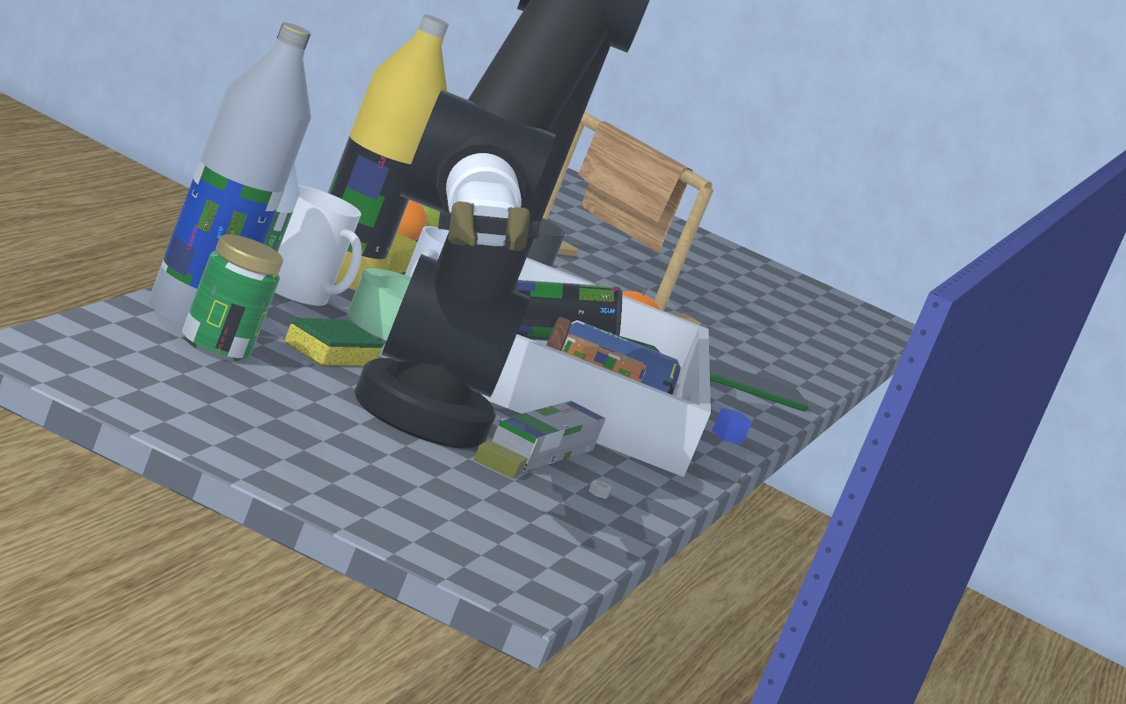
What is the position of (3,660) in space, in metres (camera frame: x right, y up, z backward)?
(-0.704, -0.388, -3.793)

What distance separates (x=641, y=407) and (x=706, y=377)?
159mm

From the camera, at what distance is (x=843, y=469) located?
5924mm

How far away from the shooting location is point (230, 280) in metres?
2.90

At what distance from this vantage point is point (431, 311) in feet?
9.56

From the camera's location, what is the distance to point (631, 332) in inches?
137.97

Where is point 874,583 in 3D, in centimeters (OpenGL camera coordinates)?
(29.7, -22.1, -287.3)

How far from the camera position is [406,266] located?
11.481 feet

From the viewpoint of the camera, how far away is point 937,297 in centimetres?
238.8

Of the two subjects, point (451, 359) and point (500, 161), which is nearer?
point (500, 161)

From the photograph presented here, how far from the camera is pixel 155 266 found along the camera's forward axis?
5.78 metres

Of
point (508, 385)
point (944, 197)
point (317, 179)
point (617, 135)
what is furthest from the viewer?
point (317, 179)

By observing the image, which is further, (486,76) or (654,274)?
(654,274)

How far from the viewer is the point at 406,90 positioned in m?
3.31

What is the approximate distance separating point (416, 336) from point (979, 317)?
1.862 ft

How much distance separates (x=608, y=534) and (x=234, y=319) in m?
0.42

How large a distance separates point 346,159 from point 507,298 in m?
0.48
